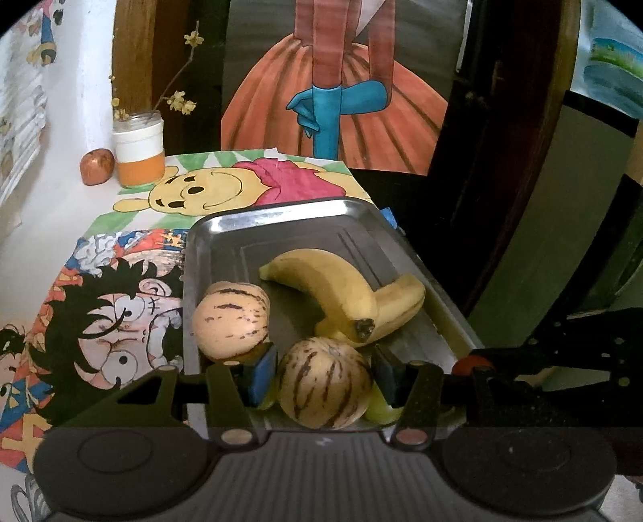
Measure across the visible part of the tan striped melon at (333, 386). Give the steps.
True size ~ 4.5 cm
Edge pixels: (277, 374), (369, 394)
Size in the image = sqrt((369 - 277)**2 + (394 - 374)**2) = 94 px
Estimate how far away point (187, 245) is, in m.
0.26
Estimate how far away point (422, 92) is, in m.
0.66
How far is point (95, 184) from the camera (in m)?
0.38
